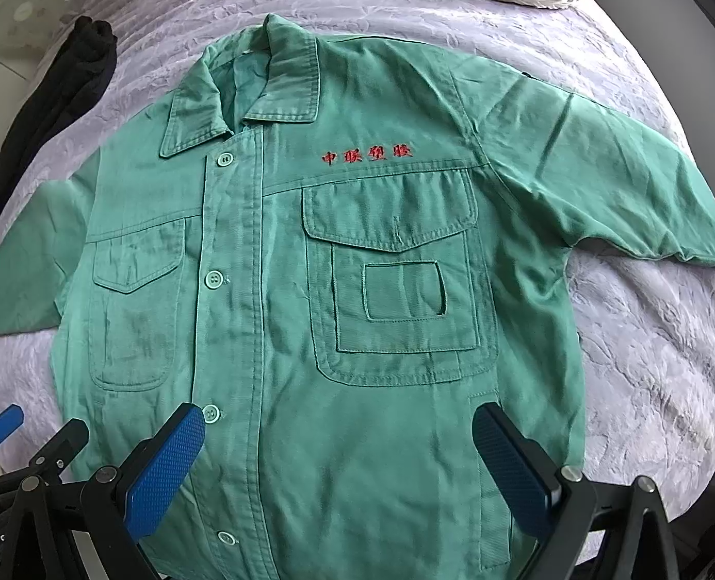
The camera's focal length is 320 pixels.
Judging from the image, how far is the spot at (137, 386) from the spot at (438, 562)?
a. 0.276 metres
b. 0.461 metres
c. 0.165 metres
a
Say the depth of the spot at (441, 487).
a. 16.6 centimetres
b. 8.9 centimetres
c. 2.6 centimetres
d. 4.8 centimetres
a
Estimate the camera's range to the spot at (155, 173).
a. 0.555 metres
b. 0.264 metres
b
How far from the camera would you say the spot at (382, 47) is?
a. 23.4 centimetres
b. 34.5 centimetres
a
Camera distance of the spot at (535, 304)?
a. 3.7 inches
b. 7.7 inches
b
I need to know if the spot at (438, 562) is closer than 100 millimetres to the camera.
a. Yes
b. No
b
